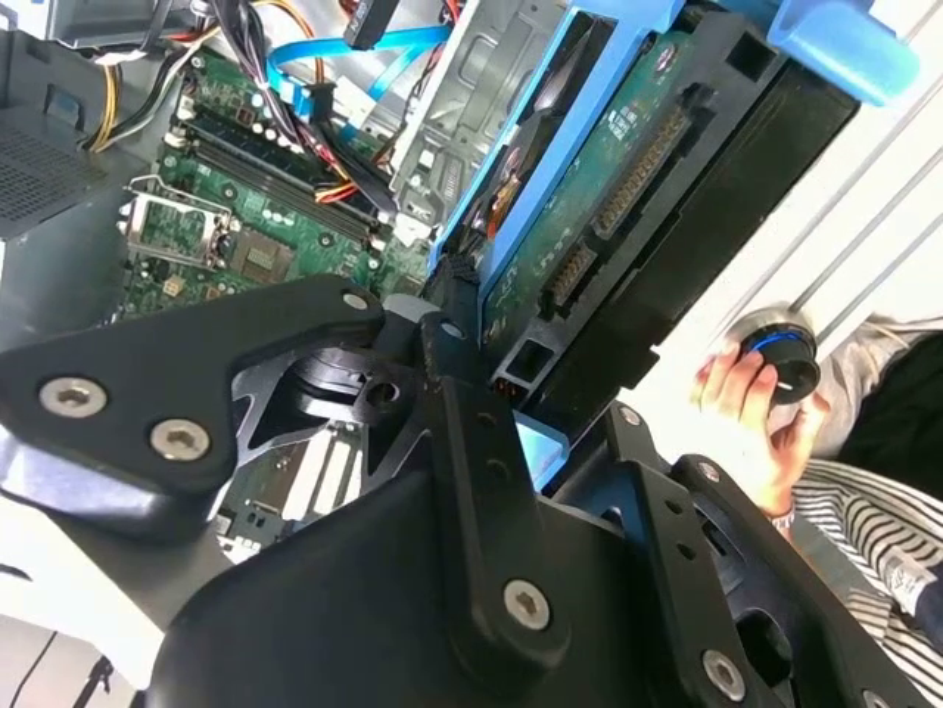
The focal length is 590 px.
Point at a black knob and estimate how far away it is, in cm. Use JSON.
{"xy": [787, 345], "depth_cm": 45.3}
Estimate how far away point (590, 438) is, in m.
0.120
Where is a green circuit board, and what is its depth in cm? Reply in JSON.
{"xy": [562, 224], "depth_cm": 12.2}
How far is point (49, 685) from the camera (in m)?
1.227
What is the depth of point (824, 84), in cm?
9.2
